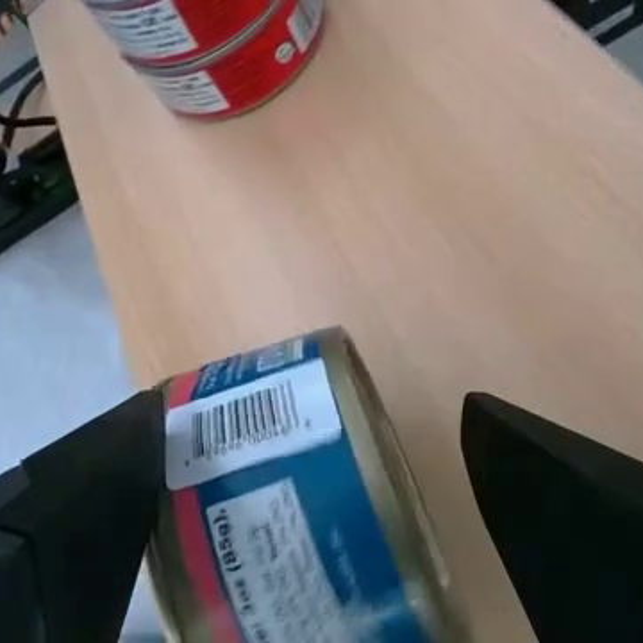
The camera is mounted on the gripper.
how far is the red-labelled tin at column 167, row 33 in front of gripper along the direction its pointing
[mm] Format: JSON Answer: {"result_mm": 133}
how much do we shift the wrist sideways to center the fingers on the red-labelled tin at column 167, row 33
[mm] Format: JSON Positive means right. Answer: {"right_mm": -44}
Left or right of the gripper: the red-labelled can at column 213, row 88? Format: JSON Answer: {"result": "left"}
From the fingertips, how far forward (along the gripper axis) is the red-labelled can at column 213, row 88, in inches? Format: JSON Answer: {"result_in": 6}
